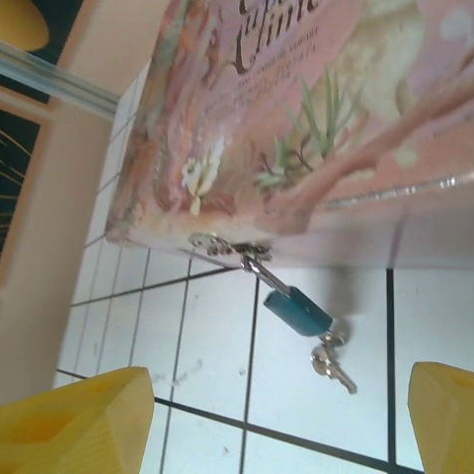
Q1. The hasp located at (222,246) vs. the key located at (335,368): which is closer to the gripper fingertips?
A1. the hasp

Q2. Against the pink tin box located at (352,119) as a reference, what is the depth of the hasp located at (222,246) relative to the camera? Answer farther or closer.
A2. farther

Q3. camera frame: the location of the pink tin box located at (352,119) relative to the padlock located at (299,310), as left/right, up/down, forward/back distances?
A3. right by 0.7cm, then up by 6.0cm, then back by 7.8cm

